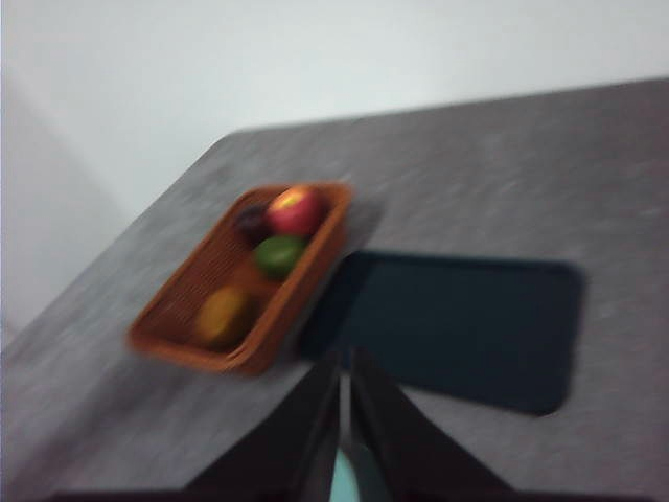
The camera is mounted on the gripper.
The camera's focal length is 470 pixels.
What is the up/down distance the TCP must travel in the tool frame to align with the bowl at [345, 484]? down 213 mm
Teleop check — nudging the hand 300 mm forward, would it still be short of the bowl at [345, 484]? no
